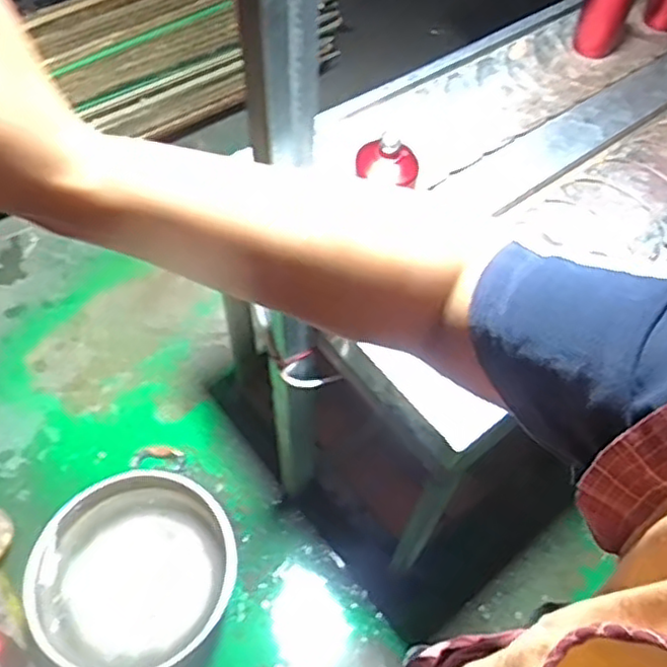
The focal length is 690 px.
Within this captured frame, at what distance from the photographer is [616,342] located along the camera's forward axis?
0.883 ft

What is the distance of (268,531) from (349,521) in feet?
0.54

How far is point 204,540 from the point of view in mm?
1261

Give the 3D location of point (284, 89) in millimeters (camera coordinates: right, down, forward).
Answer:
(-43, -213, 596)

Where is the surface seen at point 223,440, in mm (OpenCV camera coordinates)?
(-233, 227, 1494)

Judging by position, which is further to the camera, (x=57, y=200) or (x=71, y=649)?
(x=71, y=649)

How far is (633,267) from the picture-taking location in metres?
0.98

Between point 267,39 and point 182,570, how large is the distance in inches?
38.48

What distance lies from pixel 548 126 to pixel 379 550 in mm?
870

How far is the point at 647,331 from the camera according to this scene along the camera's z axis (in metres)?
0.26

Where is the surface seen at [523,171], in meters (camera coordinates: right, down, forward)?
(0.295, -0.251, 1.050)

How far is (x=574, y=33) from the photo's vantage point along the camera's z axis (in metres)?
1.24

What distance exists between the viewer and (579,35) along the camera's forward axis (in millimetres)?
1270

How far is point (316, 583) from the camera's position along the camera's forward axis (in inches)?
53.66

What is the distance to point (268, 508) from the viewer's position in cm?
139.6

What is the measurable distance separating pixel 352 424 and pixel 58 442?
2.031ft

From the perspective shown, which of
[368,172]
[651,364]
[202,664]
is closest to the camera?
[651,364]

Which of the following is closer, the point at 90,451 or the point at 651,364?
the point at 651,364

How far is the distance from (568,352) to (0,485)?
1.41 metres

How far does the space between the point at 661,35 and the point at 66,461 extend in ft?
4.74

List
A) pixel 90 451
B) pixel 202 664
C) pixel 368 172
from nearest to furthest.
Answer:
pixel 368 172
pixel 202 664
pixel 90 451

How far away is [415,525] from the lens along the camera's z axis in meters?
1.40

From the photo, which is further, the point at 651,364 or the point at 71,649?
the point at 71,649
